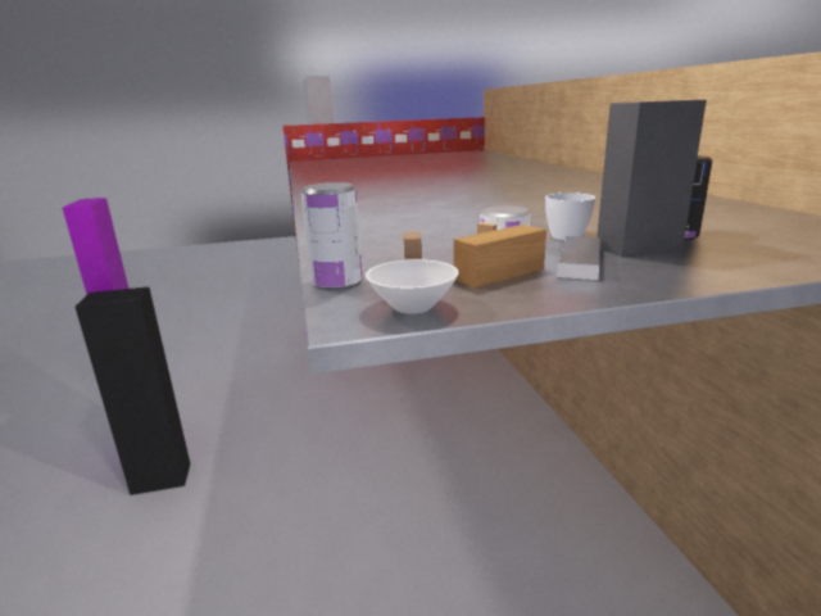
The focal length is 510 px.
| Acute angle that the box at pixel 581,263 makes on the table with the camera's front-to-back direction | 20 degrees |
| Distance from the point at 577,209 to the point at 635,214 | 10.2 cm |
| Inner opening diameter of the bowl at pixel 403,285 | 9.4 cm |
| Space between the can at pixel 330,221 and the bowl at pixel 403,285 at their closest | 5.4 cm |
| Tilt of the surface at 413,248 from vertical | 0 degrees |
